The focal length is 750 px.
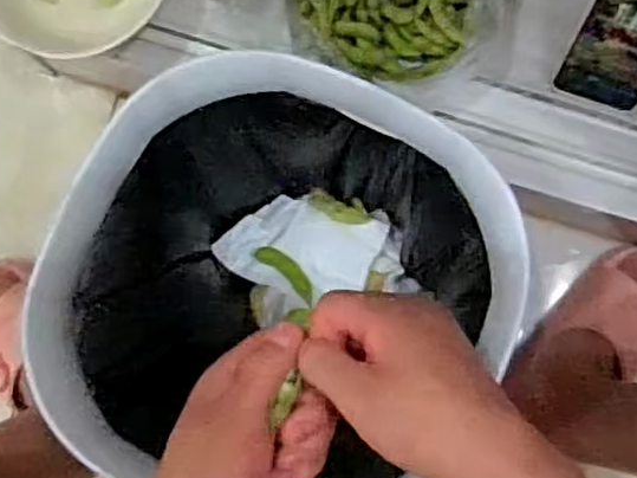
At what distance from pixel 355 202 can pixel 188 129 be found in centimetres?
15.8

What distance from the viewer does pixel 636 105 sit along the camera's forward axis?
609 millimetres

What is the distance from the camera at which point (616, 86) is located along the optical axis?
0.60m

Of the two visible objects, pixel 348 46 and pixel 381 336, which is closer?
pixel 381 336

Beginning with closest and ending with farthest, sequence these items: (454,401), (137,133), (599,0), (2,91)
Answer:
(454,401), (137,133), (599,0), (2,91)

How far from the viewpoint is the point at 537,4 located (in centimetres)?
62.5

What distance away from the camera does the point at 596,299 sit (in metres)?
0.66

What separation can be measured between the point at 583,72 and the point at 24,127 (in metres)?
0.53

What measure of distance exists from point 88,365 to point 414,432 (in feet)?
0.78

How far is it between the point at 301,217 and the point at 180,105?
168mm

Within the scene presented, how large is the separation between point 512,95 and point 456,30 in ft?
0.25

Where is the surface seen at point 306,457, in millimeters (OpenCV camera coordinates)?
(-5, 109, 375)

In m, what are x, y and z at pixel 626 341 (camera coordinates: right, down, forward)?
(0.280, 0.093, 0.657)

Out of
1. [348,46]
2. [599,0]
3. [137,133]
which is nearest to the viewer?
[137,133]

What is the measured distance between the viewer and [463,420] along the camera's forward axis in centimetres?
30.7

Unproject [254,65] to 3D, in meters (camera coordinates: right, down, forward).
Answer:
(-0.036, -0.102, 0.457)

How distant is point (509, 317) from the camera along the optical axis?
0.43m

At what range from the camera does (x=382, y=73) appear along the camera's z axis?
2.023ft

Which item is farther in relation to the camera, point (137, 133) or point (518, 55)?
point (518, 55)

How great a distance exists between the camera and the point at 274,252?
0.60m

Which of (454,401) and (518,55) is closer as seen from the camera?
(454,401)

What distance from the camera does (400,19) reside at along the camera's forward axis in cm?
60.3

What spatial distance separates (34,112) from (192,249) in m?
0.32
